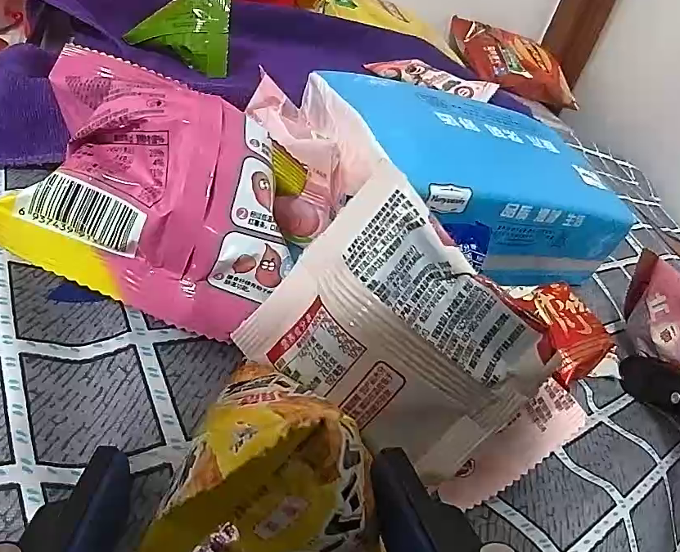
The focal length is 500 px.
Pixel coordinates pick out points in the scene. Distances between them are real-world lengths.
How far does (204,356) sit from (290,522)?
0.239 ft

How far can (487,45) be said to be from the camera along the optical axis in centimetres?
56.1

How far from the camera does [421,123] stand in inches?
7.30

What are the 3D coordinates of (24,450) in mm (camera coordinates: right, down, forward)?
(-76, 42, 100)

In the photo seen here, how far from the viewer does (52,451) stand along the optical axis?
4.11 inches

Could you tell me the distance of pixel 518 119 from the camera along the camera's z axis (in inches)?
9.62

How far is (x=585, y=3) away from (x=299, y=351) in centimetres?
75.0

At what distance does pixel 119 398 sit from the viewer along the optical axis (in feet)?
0.406

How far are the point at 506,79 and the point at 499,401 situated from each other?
539 mm

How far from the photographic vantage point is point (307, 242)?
0.158 m

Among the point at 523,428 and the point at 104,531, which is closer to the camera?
the point at 104,531

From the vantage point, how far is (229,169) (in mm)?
134

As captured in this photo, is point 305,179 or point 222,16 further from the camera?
point 222,16

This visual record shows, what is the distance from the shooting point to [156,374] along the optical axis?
0.439ft

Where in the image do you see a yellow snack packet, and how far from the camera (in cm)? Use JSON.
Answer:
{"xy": [258, 522], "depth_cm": 8.2}

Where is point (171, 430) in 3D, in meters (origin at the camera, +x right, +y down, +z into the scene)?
(-0.044, 0.041, 0.123)

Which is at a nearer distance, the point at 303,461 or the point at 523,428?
the point at 303,461

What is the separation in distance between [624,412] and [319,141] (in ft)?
0.574
